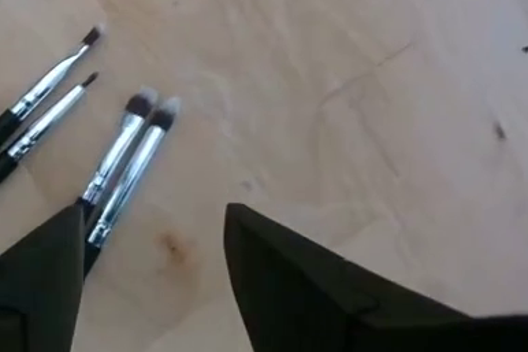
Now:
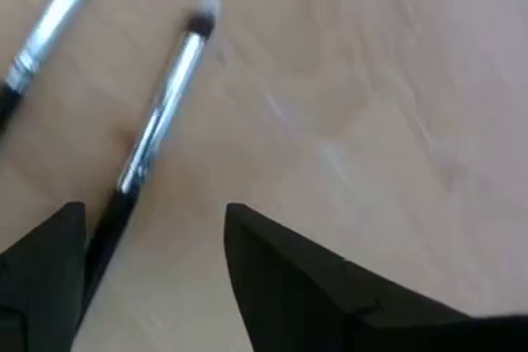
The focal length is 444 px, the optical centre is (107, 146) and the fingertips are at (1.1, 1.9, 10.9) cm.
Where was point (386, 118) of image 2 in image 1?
[378, 241]
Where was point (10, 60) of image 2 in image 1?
[89, 180]
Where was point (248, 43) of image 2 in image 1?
[266, 176]
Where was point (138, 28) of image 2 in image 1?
[184, 160]
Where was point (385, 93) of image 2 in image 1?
[378, 225]
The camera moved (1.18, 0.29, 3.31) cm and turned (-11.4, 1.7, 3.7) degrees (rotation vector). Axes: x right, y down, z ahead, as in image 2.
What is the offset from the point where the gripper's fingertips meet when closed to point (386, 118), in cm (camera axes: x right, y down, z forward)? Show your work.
Same point in image 1: (378, 241)
Lens distortion: small
Corrected for the turn = (378, 241) rotated by (11.4, -1.7, -3.7) degrees = (358, 134)
Parallax in x = 358 - 386 = -28 px
Pixels from centre = 358 - 107 = 251 px
Depth = (focal length * move right - pixels from centre * move ahead) / parallax = (444 * 1.18 - 251 * 3.31) / (-28) = (523.92 - 830.81) / (-28) = -306.89 / (-28) = 11.0 cm
Right of the camera = (x - centre x) * depth / focal length = (386 - 107) * 11.0 / 444 = 6.9 cm
Down from the camera = (y - centre y) * depth / focal length = (118 - 146) * 11.0 / 444 = -0.7 cm
From the fingertips = (right, down, depth) - fingertips = (6.9, -0.7, 11.0) - (1.1, 1.9, 10.9) = (5.8, -2.6, 0.1) cm
Would closing now pinch that exact spot? no
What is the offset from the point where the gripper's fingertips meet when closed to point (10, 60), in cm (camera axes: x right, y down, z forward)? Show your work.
Same point in image 1: (89, 180)
Lens distortion: small
Corrected for the turn = (89, 180) rotated by (11.4, -1.7, -3.7) degrees = (75, 93)
Parallax in x = 75 - 10 = 65 px
Pixels from centre = 75 - 107 = -32 px
Depth = (focal length * move right - pixels from centre * move ahead) / parallax = (444 * 1.18 - (-32) * 3.31) / 65 = (523.92 - (-105.92)) / 65 = 629.84 / 65 = 9.7 cm
Right of the camera = (x - centre x) * depth / focal length = (10 - 107) * 9.7 / 444 = -2.1 cm
Down from the camera = (y - centre y) * depth / focal length = (60 - 146) * 9.7 / 444 = -1.9 cm
From the fingertips = (right, down, depth) - fingertips = (-2.1, -1.9, 9.7) - (1.1, 1.9, 10.9) = (-3.2, -3.8, -1.2) cm
Would closing now pinch that exact spot? no
